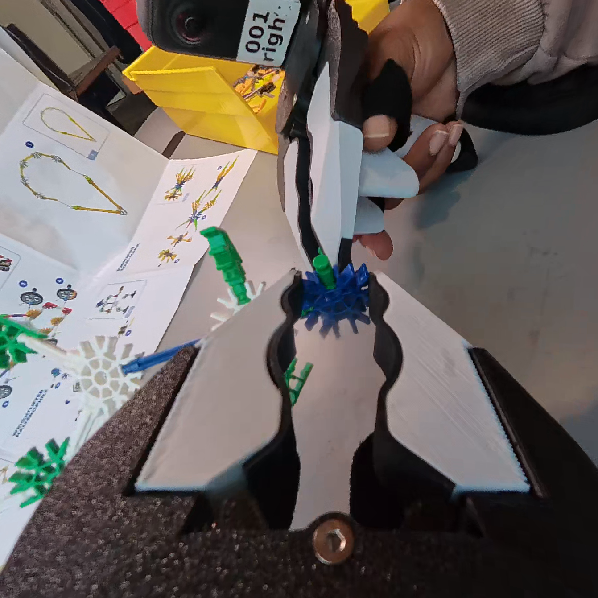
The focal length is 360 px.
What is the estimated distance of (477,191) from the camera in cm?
24.2

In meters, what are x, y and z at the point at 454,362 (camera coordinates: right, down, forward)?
(0.040, 0.016, 0.086)

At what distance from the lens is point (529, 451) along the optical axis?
6.3 cm

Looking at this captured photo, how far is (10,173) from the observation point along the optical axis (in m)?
0.41

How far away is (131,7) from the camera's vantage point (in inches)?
25.38

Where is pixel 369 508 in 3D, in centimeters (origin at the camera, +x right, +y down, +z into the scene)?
(3.5, 10.1, 16.5)

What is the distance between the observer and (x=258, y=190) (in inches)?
15.42

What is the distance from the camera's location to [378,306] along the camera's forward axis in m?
0.12

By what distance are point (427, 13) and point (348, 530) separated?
0.854 ft

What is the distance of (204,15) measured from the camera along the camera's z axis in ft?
0.65

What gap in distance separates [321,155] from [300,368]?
130mm

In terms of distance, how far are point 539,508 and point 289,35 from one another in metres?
0.26

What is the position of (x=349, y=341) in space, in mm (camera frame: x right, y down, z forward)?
(35, 28, 225)

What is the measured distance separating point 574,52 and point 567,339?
0.633 feet

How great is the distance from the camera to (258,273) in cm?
31.2

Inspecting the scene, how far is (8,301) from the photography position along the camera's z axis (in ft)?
1.31
